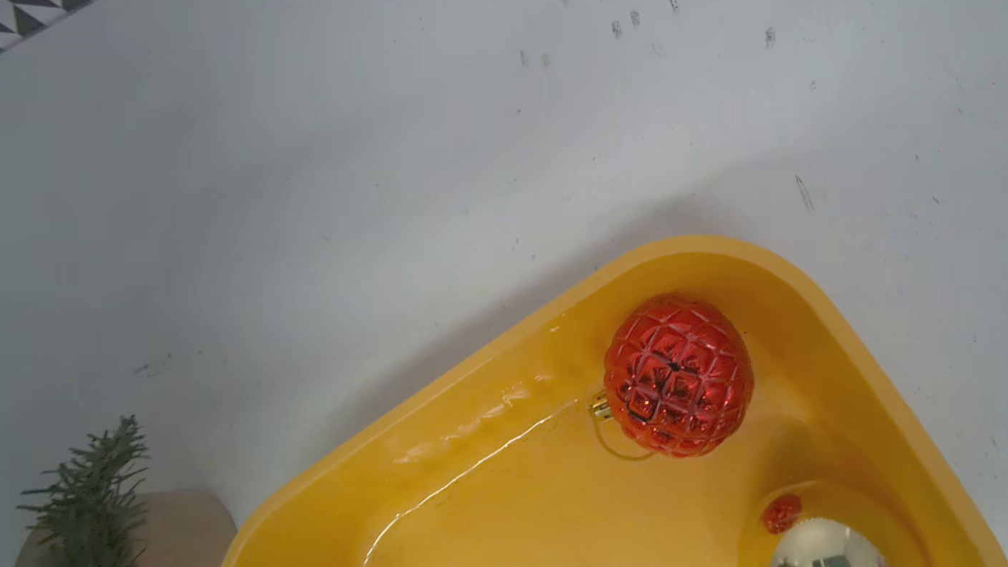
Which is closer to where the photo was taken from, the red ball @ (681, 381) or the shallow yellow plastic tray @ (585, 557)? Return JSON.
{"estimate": "red ball"}
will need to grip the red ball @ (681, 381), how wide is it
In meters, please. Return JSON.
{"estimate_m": 0.052}
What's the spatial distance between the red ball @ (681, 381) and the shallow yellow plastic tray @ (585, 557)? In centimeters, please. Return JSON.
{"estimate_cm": 8.9}
